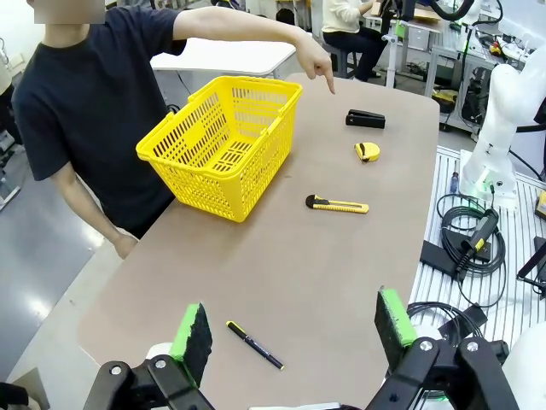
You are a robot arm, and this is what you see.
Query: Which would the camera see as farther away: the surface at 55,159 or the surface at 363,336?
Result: In this photo, of the surface at 55,159 and the surface at 363,336, the more distant one is the surface at 55,159.
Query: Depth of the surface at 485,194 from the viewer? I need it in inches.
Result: From where the picture was taken, the surface at 485,194 is about 32.4 inches away.
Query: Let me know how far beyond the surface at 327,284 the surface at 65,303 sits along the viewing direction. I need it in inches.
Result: The camera's distance to the surface at 65,303 is greater than its distance to the surface at 327,284 by 37.4 inches.
